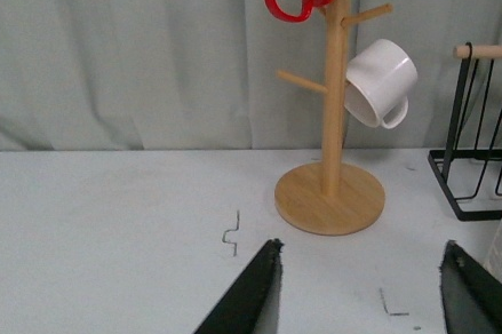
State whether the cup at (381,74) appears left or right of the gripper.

right

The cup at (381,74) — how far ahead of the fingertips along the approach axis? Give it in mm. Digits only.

349

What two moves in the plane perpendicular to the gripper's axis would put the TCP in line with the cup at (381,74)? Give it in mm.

right by 61 / down by 94

